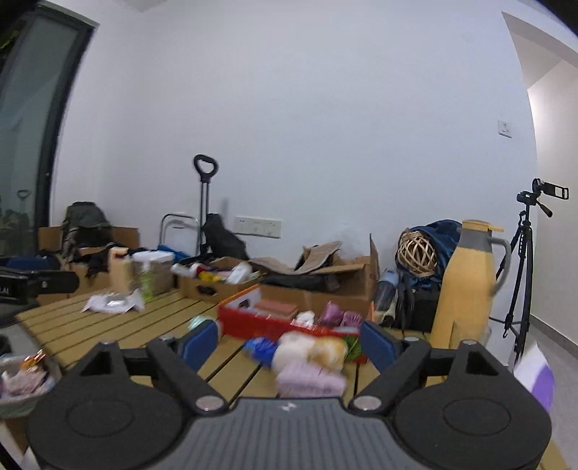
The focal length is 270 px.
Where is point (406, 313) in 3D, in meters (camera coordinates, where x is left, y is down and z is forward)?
(-0.315, 0.141, 0.675)

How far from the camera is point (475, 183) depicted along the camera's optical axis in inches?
40.92

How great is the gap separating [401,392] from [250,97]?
60.99 inches

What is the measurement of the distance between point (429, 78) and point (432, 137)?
0.353m

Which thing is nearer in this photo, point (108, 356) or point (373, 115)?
point (108, 356)

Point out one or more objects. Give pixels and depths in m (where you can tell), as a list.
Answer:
- yellow thermos [466,285]: 0.485 m
- tripod [528,272]
- red cardboard box [249,321]: 0.539 m
- purple satin scrunchie [334,313]: 0.643 m

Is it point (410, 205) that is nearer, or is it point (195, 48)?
point (410, 205)

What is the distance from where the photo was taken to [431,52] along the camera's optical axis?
0.975 meters

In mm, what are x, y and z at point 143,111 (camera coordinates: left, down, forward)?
(1017, -1038, 1450)

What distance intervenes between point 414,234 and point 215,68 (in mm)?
1471

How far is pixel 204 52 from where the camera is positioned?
1292 mm

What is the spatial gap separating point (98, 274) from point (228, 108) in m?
1.094

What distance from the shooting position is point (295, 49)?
116.5 centimetres

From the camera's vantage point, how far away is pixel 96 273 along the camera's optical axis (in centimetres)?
89.9

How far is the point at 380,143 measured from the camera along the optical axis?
114.4cm

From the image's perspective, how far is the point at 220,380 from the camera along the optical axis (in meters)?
0.403

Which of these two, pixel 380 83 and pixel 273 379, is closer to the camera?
pixel 273 379

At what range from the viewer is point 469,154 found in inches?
40.47
